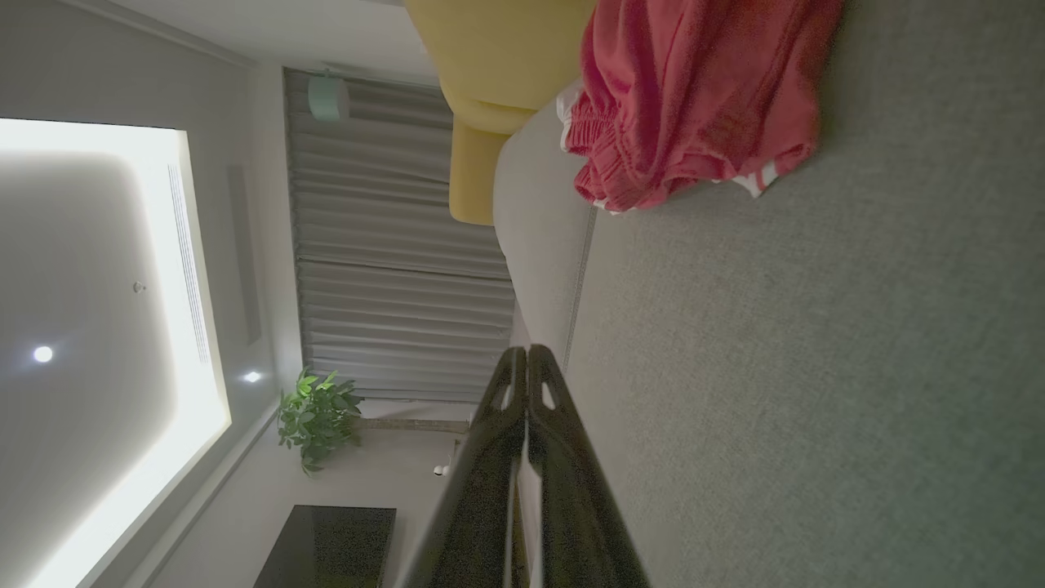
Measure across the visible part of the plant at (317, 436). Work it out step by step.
True size ~ 71.6 cm
Opposite edges: (316, 471), (320, 383)
Size in the image = sqrt((320 - 316)**2 + (471 - 383)**2) = 88 px
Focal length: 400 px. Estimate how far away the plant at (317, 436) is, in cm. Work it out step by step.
Depth = focal length * true size / size in the image = 400 * 71.6 / 88 = 325.5 cm
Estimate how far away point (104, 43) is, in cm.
183.1
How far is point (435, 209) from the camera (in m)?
3.568
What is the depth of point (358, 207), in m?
3.497
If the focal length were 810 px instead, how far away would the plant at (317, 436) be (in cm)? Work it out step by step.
Depth = focal length * true size / size in the image = 810 * 71.6 / 88 = 659.0 cm
